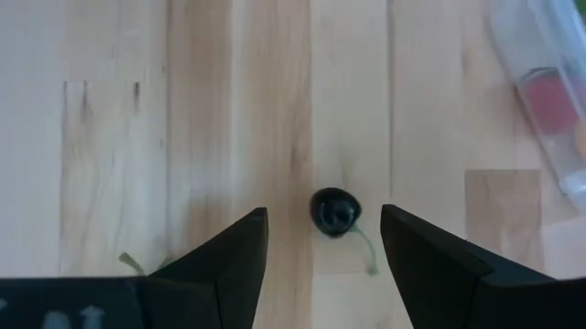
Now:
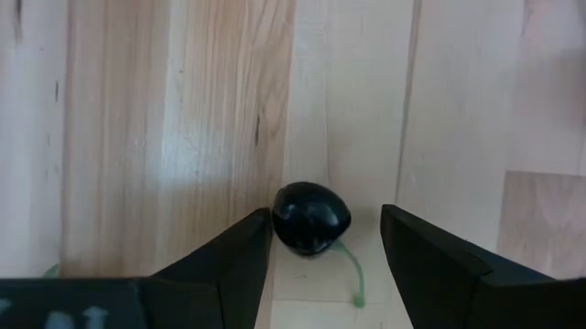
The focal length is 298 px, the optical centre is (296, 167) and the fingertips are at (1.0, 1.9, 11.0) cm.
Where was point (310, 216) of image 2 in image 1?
[336, 209]
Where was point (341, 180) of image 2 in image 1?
[352, 184]
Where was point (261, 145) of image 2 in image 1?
[296, 165]
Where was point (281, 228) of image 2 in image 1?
[316, 219]
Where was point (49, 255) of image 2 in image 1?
[161, 250]
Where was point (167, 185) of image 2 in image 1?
[236, 197]
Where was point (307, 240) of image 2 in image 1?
[333, 226]
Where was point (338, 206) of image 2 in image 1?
[353, 202]
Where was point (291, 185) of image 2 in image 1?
[321, 190]
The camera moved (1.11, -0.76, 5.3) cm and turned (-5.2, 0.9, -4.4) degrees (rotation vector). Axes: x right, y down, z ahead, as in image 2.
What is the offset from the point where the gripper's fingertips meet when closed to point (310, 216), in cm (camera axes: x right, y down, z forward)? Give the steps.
In image 1: (336, 209)
Lens distortion: small
Without the rotation = (336, 209) rotated by (5.2, -0.9, 4.4) degrees = (329, 184)
Disparity in y = 184 - 216 = -32 px
Pixels from centre = 184 - 167 = 17 px
Depth = (focal length * move down - pixels from centre * move ahead) / disparity = (298 * (-0.76) - 17 * 5.3) / (-32) = (-226.48 - 90.1) / (-32) = -316.58 / (-32) = 9.9 cm
Right of the camera = (x - centre x) * depth / focal length = (310 - 296) * 9.9 / 298 = 0.5 cm
Down from the camera = (y - centre y) * depth / focal length = (216 - 167) * 9.9 / 298 = 1.6 cm
From the fingertips = (right, down, depth) - fingertips = (0.5, 1.6, 9.9) - (1.0, 1.9, 11.0) = (-0.5, -0.3, -1.1) cm
Would the fingertips close on that exact spot? yes
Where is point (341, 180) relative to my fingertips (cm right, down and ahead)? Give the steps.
In image 1: (352, 184)
Lens distortion: small
Without the rotation = (352, 184) rotated by (5.2, -0.9, 4.4) degrees = (347, 161)
Disparity in y = 161 - 180 = -19 px
Pixels from centre = 161 - 167 = -6 px
Depth = (focal length * move down - pixels from centre * move ahead) / disparity = (298 * (-0.76) - (-6) * 5.3) / (-19) = (-226.48 - (-31.8)) / (-19) = -194.68 / (-19) = 10.2 cm
Right of the camera = (x - centre x) * depth / focal length = (341 - 296) * 10.2 / 298 = 1.5 cm
Down from the camera = (y - centre y) * depth / focal length = (180 - 167) * 10.2 / 298 = 0.4 cm
From the fingertips = (right, down, depth) - fingertips = (1.5, 0.4, 10.2) - (1.0, 1.9, 11.0) = (0.5, -1.5, -0.8) cm
Would the fingertips close on that exact spot? maybe
